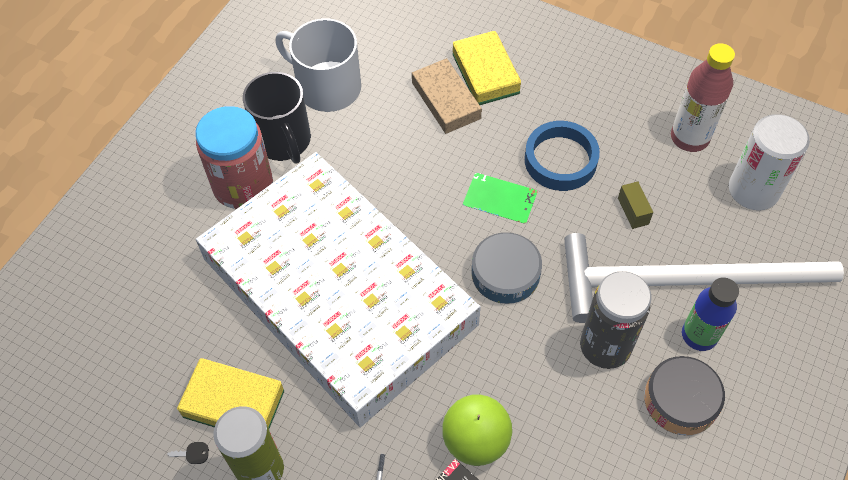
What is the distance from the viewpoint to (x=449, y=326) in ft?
3.622

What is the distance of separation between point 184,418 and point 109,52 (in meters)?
1.408

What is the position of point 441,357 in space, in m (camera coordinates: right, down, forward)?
(0.021, 0.139, 1.140)

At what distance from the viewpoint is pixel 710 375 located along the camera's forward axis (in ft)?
3.571

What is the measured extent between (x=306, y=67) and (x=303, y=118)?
67mm

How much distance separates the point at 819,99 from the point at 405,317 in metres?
1.459

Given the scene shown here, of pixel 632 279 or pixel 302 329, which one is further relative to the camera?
pixel 302 329

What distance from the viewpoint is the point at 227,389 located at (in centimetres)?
109.4

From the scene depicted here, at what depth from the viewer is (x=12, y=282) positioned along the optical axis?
1.199 meters

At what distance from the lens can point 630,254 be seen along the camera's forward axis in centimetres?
120.8

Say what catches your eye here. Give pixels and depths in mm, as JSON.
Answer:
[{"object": "bottle", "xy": [711, 315], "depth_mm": 1070}]

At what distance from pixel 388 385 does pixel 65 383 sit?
0.385m

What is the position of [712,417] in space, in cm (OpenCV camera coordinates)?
(31.8, 19.6, 106.5)

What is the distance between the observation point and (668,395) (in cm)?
107.7

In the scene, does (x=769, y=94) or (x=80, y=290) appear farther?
(x=769, y=94)

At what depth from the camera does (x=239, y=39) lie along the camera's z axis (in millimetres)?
1395

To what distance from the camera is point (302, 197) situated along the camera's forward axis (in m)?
1.195

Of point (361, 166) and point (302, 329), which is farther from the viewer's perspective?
point (361, 166)
